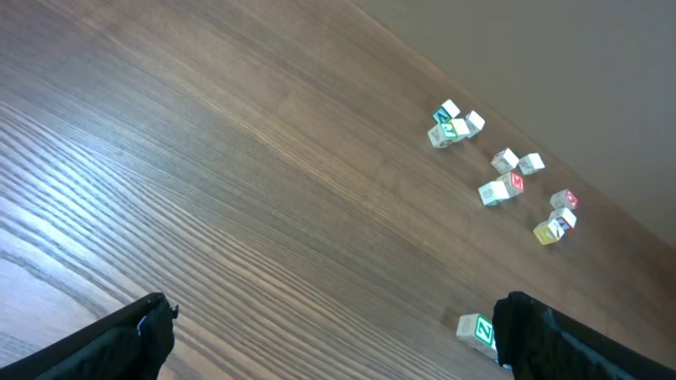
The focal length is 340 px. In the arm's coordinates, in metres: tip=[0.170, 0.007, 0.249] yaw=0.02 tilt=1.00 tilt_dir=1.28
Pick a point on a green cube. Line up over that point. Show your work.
Green cube: at (479, 331)
Spot straight below the gripper: (210, 347)
Offset right in the picture ≈ 0.300 m
Offset up in the picture ≈ 0.024 m
Picture right, in the arm's axes = (cos(yaw), sin(yaw)) = (cos(0.02), sin(0.02)) = (1.000, 0.020)
Picture up, in the arm's axes = (-sin(yaw), cos(yaw)) = (-0.020, 1.000)
Move = offset right × picture right + offset up × picture up = 0.300 × (1.000, 0.020) + 0.024 × (-0.020, 1.000) = (0.300, 0.030) m
Goal = tip + move = (0.170, 0.007) + (0.300, 0.030) = (0.470, 0.037) m
Distance to move = √(0.300² + 0.030²) = 0.301 m
Already lined up (within 0.02 m)? 0.301 ≥ 0.02, so no
